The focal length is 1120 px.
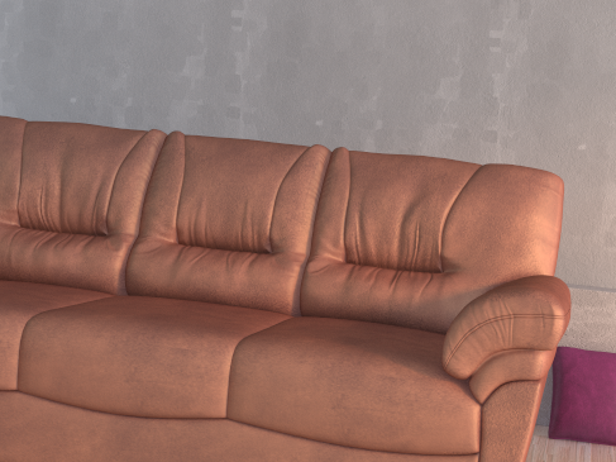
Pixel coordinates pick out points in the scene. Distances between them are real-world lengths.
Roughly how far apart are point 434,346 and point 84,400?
919mm

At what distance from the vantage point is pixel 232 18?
181 inches

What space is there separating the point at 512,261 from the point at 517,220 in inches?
4.9

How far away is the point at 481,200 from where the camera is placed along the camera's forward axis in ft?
11.1

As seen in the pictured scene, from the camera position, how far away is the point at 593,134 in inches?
168

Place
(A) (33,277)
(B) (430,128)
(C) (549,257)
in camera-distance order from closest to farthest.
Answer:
(C) (549,257)
(A) (33,277)
(B) (430,128)

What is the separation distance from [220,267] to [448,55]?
1483 mm

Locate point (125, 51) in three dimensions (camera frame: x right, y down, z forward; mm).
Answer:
(-742, -738, 4726)

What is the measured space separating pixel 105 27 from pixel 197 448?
7.91ft

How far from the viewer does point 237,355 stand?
9.28ft

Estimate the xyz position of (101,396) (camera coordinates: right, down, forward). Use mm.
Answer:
(-515, 417, 2888)

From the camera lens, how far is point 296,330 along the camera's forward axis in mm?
3008

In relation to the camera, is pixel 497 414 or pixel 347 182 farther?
pixel 347 182

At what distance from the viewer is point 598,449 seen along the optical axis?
386 centimetres

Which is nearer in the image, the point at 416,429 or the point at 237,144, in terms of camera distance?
the point at 416,429

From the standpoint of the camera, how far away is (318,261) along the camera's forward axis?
343 centimetres

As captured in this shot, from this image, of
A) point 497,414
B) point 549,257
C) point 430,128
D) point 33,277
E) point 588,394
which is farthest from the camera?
point 430,128

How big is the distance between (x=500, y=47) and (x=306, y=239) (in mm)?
1361

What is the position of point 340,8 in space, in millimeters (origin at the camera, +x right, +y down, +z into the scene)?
(133, -887, 4493)

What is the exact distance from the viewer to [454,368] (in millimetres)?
2668

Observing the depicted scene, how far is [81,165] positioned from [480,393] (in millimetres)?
1641

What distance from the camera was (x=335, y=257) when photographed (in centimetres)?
346

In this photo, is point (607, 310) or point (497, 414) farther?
point (607, 310)
